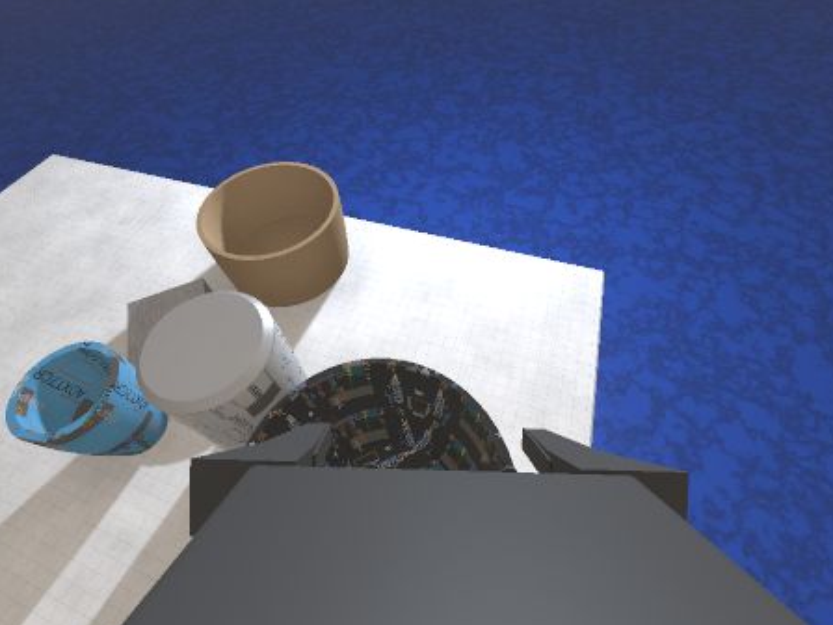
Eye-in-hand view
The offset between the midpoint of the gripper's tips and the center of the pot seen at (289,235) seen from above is 239 mm.
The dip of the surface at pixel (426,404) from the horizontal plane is 86 deg.
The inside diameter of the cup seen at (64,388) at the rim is 51 mm.
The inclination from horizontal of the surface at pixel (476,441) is 87 deg.
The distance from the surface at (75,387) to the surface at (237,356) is 163 mm.
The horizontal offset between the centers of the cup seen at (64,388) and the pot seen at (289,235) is 181 mm.
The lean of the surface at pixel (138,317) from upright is 90 deg.
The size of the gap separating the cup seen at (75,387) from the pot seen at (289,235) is 92 mm.
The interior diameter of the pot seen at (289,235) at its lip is 109 mm.
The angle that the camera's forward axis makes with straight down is 33 deg.
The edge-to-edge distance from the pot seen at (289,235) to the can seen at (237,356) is 67 mm.
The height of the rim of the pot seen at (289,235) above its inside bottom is 60 mm.
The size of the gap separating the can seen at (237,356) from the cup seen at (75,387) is 41 mm.
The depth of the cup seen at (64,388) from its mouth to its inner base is 74 mm.
